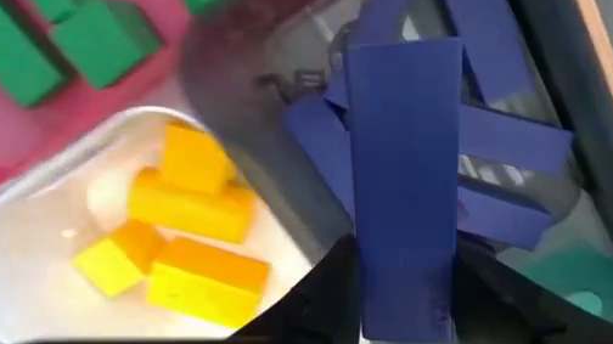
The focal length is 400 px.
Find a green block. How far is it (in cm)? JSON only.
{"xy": [107, 40], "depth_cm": 17.8}
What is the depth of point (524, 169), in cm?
22.2
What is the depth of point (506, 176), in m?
0.225
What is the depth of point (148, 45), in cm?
18.6
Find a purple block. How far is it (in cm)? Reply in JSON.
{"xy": [504, 139], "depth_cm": 20.0}
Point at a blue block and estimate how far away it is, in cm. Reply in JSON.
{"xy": [404, 74], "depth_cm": 8.2}
